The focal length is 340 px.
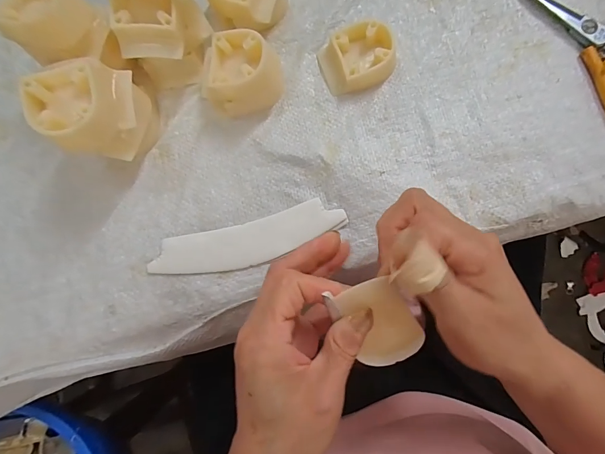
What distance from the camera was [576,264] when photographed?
88.9 centimetres

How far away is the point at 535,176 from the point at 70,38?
363 mm

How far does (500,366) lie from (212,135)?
0.853ft

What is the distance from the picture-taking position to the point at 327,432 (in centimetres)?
16.9

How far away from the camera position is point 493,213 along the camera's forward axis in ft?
0.859

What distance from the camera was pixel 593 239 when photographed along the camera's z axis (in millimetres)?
907

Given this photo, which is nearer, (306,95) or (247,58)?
(247,58)

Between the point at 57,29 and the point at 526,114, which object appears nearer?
the point at 57,29

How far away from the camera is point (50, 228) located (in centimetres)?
29.5

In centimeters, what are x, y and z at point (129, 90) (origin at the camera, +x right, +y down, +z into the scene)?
(-12.6, -10.0, 25.6)

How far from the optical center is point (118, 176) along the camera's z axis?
0.294 meters

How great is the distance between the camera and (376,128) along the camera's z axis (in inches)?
11.00

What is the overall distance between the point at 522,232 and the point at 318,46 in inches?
9.36

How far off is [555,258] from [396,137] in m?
0.903

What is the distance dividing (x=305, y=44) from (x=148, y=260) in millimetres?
226

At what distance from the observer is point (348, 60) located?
0.905 feet

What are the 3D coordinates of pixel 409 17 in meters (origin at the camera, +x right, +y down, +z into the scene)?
(0.096, -0.185, 0.294)

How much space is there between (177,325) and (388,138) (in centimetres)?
22.8

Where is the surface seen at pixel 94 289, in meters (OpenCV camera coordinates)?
(-0.164, 0.050, 0.281)

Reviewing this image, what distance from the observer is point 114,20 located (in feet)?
0.825
